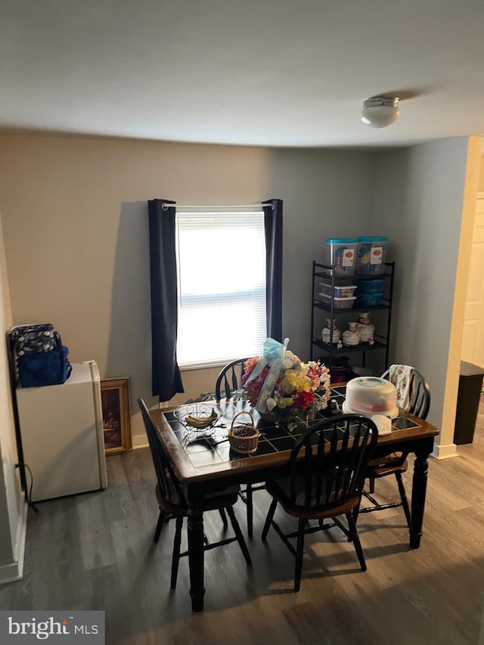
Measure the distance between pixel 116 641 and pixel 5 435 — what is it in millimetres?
1158

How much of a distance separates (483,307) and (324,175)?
7.46 ft

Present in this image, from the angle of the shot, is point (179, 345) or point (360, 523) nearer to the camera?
point (360, 523)

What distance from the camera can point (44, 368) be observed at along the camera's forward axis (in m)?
3.01

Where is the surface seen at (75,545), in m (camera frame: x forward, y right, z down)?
(2.72, -0.94, 1.26)

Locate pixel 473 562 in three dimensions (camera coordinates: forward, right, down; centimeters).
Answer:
(259, 124, 129)

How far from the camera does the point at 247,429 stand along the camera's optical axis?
2.36m

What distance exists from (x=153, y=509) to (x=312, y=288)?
7.17 ft

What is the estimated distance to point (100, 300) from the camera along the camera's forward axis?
3584 mm

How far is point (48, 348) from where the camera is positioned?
304 cm

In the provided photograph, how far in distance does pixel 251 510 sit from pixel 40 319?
196 cm

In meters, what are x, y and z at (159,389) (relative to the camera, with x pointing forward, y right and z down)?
(3.72, -0.64, 0.51)

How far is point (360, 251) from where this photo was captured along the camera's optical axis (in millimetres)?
3996

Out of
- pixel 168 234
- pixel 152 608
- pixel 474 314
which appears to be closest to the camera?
pixel 152 608

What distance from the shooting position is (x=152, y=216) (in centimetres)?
351

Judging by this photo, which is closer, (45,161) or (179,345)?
(45,161)

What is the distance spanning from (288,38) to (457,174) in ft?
8.04

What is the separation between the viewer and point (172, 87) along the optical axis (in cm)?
194

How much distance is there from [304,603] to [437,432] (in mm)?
1071

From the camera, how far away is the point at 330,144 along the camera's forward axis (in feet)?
12.0

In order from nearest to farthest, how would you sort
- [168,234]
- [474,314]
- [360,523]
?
[360,523] < [168,234] < [474,314]

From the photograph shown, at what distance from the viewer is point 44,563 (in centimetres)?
257

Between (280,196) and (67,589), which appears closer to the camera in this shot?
(67,589)
